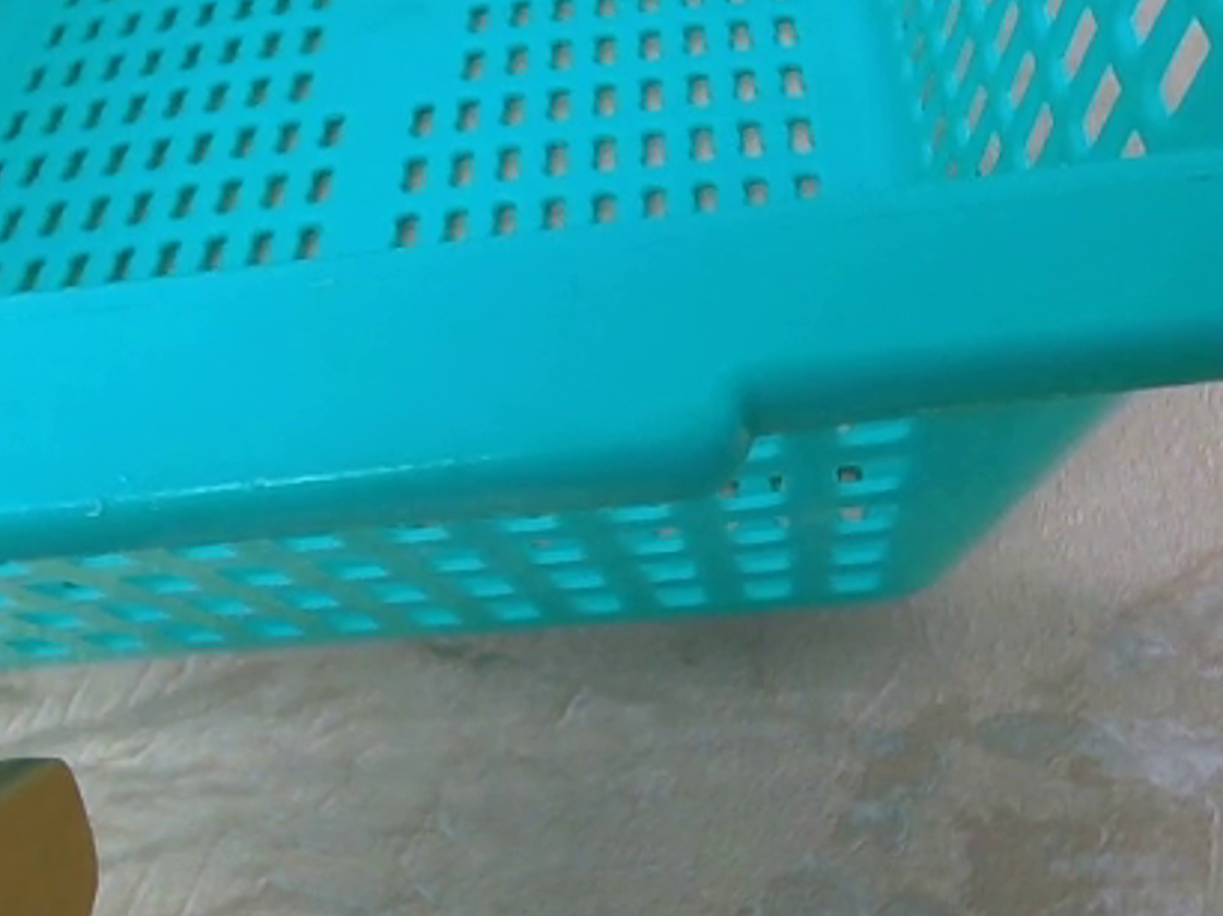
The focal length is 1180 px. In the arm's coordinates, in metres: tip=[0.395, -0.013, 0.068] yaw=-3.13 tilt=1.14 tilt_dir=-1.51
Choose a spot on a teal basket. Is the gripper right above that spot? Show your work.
Teal basket: pixel (368, 156)
Going straight down, the gripper lands at: (672, 813)
Offset right in the image ≈ -0.065 m
Offset up in the image ≈ 0.142 m
Image right, in the arm's axes = (cos(yaw), sin(yaw)) = (cos(-3.13), sin(-3.13)) = (-1.000, -0.012)
Image up, in the arm's axes = (-sin(yaw), cos(yaw)) = (0.012, -1.000)
Move = offset right × image right + offset up × image up = -0.065 × (-1.000, -0.012) + 0.142 × (0.012, -1.000) = (0.067, -0.141) m
Goal = tip + move = (0.395, -0.013) + (0.067, -0.141) = (0.462, -0.154) m
Length of the move = √(0.067² + (-0.141)²) = 0.156 m
Lined up (within 0.02 m)? 0.156 ≥ 0.02, so no
